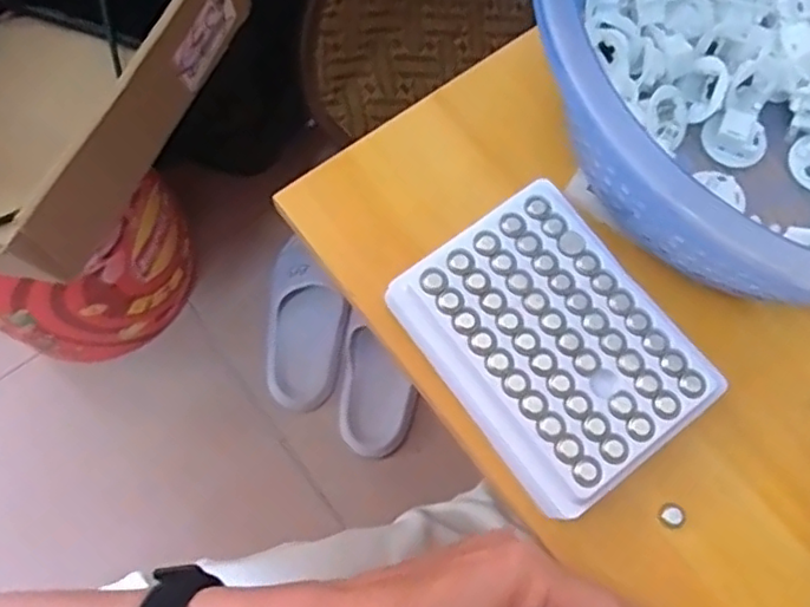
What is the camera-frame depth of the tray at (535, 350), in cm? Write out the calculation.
Edge pixels: (456, 235), (646, 459)
Actual span across the view ≈ 13.5 cm
Apparent span = √((646 − 456)² + (459 − 235)²) = 294 px
Focal length ≈ 700 px
Distance from the camera = focal length × actual span ÷ apparent span = 700 × 13.5 ÷ 294 = 32.1 cm
